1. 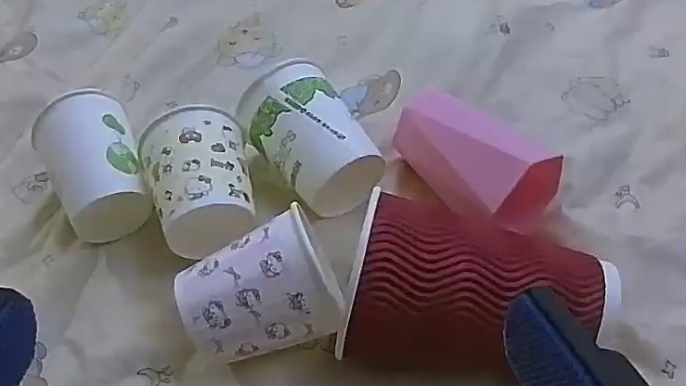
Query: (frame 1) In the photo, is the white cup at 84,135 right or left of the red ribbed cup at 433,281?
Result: left
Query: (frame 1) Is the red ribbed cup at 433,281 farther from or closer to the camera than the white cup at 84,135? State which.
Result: closer
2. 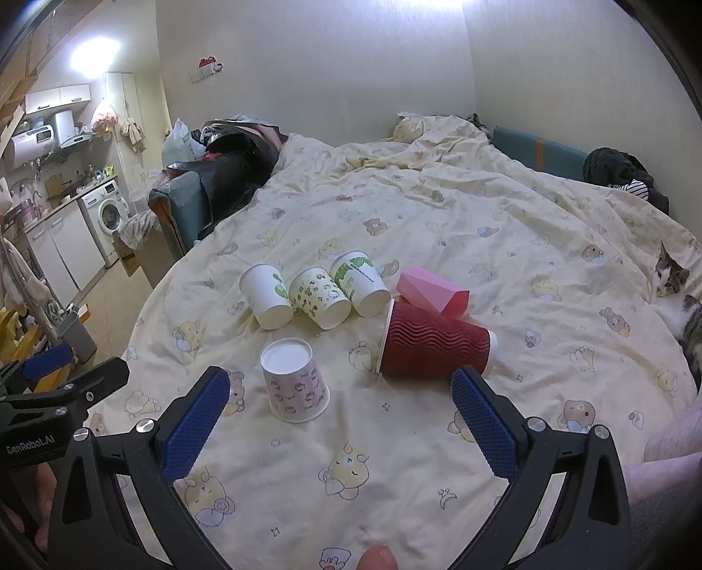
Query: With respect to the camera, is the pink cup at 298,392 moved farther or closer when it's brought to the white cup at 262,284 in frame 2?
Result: farther
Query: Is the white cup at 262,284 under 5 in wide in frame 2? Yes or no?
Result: yes
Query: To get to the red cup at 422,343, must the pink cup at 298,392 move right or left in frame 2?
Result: right
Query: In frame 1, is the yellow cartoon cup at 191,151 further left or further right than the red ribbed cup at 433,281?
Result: left
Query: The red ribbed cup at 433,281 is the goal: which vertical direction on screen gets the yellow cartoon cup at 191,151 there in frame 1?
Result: down
